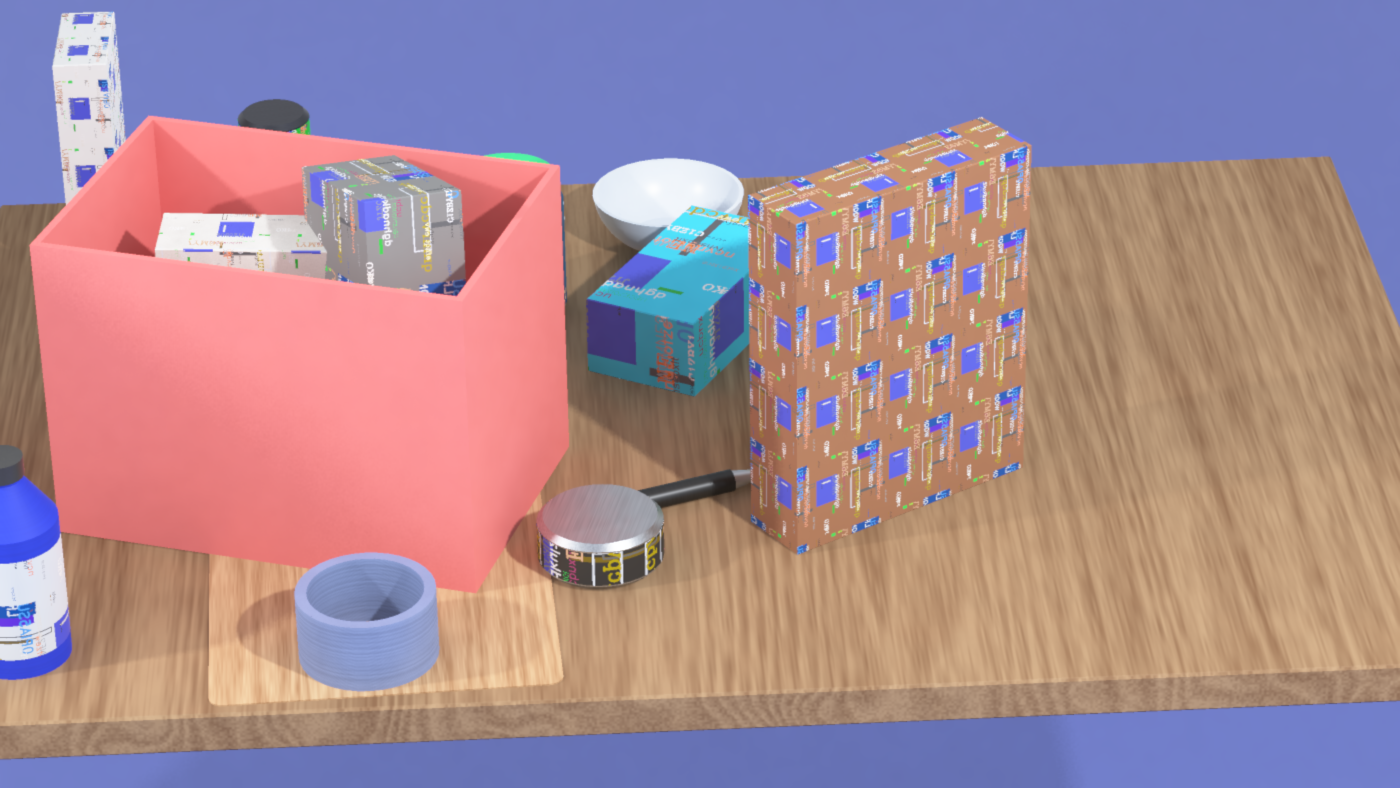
- Which is the closer of the two, the point at (260, 526) or the bowl near (661, 196)?
A. the bowl near (661, 196)
B. the point at (260, 526)
- B
- Which is further off, the point at (1176, 18) or the point at (893, 468)?
A. the point at (1176, 18)
B. the point at (893, 468)
- A
- Could you work out the distance between the box near (887, 332) and the bowl near (661, 196)?
A. 0.87 metres
B. 0.50 metres
C. 1.51 metres
- B
- At what distance from the camera does the box near (887, 332) appear?
A. 1.80 metres
B. 2.85 metres
- B
- Distance of the point at (1182, 381) from camera < 4.4 metres?
A. No
B. Yes
- B
- How far is the point at (449, 316) from where the picture was taken?
A. 1.31 metres
B. 2.75 metres
C. 5.80 metres
- B
- Let me know the depth of the point at (956, 433).
A. 5.77 metres
B. 2.93 metres
- B
